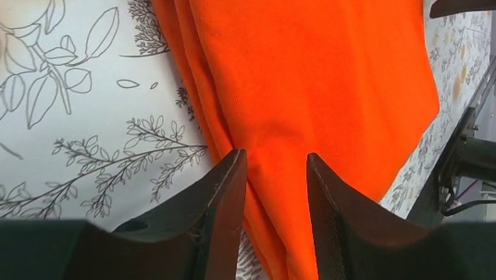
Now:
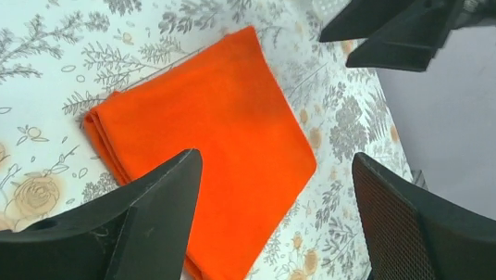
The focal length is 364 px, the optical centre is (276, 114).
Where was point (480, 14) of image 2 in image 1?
moved
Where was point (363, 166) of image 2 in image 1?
on the gripper
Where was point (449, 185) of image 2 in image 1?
out of view
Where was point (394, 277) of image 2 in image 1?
on the gripper
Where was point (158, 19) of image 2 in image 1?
out of view
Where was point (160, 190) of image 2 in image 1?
on the gripper
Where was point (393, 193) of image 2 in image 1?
on the gripper
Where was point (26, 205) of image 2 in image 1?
out of view
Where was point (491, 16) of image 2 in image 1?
out of view
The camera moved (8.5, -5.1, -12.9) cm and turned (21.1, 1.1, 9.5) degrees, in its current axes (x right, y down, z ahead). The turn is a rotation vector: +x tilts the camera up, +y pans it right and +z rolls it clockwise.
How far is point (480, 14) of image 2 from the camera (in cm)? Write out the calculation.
Match in image 1: it moved, so can't triangulate
Depth by eye ≈ 34.6 cm
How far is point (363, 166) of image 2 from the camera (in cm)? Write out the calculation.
Match in image 1: it moves with the camera, so can't triangulate
Depth by eye ≈ 13.3 cm
